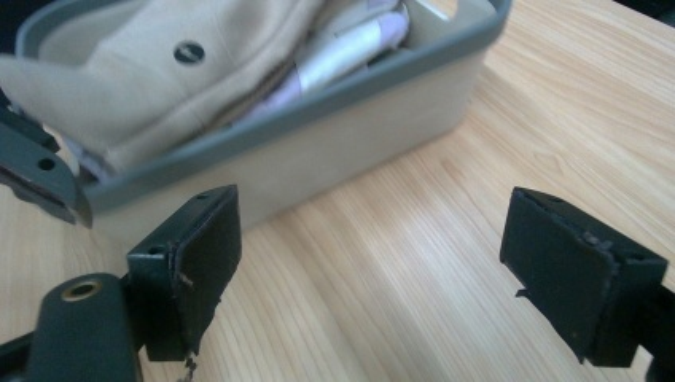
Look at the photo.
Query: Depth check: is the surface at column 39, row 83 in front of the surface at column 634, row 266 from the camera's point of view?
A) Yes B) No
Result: B
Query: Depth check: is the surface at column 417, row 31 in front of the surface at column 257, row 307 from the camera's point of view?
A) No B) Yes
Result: A
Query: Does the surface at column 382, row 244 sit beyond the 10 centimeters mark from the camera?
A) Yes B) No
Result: A
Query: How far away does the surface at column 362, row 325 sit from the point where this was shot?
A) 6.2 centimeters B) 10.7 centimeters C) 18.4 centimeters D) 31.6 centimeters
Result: C
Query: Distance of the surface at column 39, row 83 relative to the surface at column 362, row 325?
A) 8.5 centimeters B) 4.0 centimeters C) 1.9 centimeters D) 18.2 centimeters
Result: D
